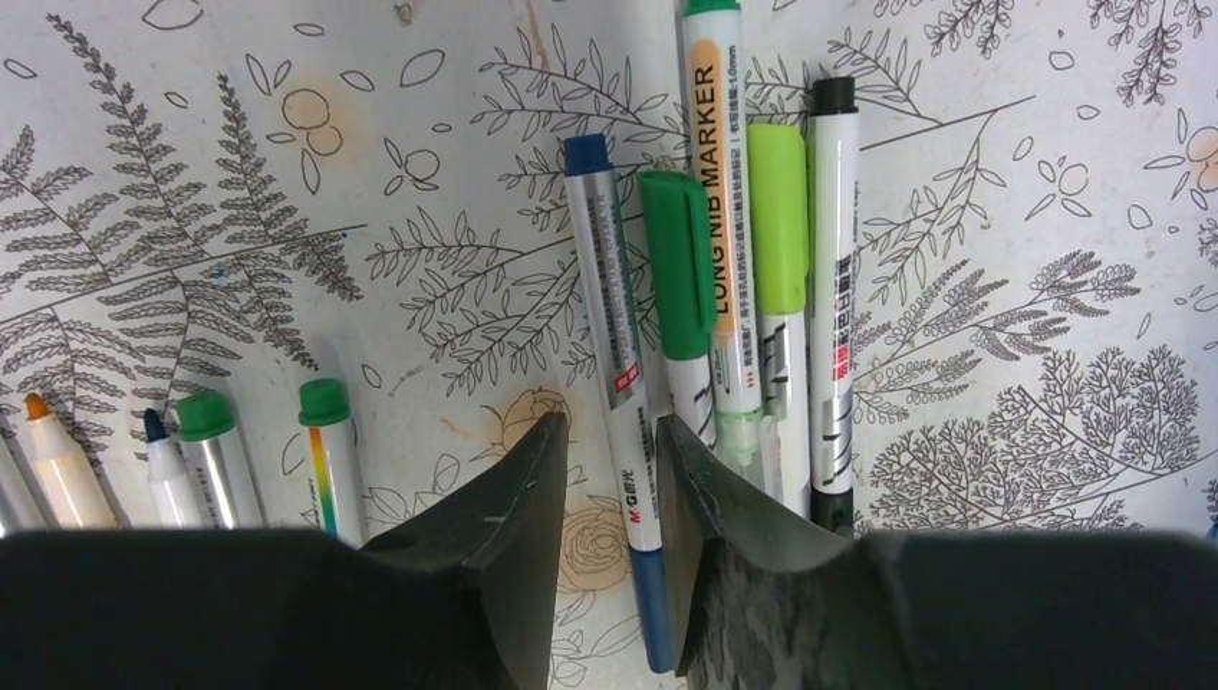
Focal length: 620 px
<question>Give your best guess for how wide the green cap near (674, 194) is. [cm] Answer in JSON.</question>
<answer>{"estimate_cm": 1.3}</answer>
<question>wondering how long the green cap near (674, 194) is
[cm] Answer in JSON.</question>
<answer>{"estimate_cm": 4.1}</answer>
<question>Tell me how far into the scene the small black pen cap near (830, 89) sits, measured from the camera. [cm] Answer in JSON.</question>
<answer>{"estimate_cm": 13.1}</answer>
